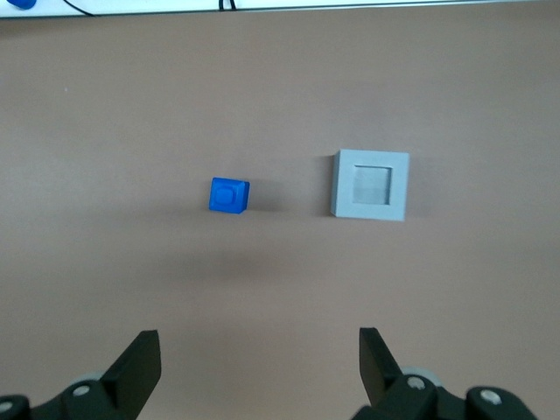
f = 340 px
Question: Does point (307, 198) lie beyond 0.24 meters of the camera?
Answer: yes

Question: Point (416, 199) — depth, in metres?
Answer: ~0.519 meters

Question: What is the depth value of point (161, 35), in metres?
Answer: ~0.517 meters

